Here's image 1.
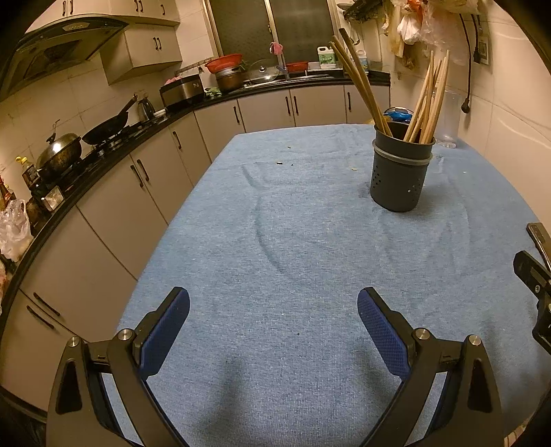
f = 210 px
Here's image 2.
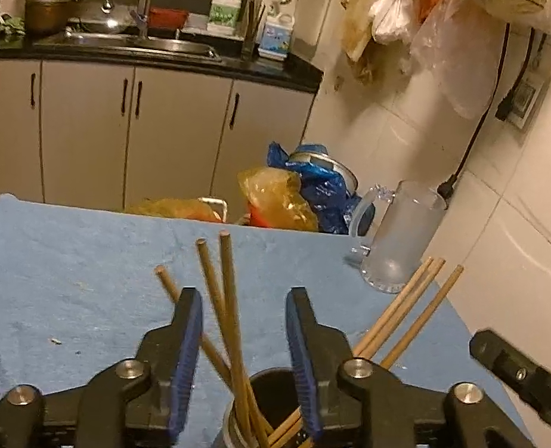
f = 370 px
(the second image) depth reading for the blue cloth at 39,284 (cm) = 35.2
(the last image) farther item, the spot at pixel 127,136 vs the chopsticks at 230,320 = spot at pixel 127,136
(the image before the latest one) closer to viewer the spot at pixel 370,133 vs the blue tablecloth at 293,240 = blue tablecloth at 293,240
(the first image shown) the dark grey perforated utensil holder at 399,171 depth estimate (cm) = 21.8
